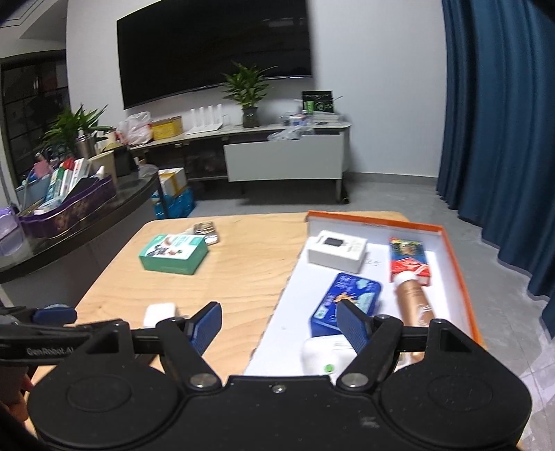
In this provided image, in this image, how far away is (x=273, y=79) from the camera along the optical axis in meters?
1.392

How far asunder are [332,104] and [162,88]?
3.850 feet

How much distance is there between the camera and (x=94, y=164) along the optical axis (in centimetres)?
59.6

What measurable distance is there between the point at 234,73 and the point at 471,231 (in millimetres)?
1697

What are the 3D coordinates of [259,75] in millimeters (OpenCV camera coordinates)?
(-117, -982, 1274)

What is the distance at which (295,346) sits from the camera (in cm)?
26.3

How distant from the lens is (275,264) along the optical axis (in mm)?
392

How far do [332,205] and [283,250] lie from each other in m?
1.093

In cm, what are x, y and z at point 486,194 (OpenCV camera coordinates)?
(113.0, -27.4, 105.6)

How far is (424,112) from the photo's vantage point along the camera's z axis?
1.369 m

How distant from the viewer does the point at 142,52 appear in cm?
127.5

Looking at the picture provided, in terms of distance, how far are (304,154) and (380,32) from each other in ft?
3.369

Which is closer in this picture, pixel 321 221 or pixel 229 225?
pixel 321 221

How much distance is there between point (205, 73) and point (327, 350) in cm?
176.7

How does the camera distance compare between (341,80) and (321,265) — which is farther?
(341,80)

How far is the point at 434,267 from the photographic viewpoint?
0.345 metres

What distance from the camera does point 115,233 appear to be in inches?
22.86

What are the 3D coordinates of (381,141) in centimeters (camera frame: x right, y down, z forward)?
(69.1, -69.8, 156.1)

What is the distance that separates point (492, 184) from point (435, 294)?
3.976ft

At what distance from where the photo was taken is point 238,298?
33.5cm

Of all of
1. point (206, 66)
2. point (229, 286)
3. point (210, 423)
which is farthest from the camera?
point (206, 66)

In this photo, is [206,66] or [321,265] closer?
[321,265]

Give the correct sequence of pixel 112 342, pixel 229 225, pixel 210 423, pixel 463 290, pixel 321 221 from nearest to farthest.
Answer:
pixel 210 423
pixel 112 342
pixel 463 290
pixel 321 221
pixel 229 225
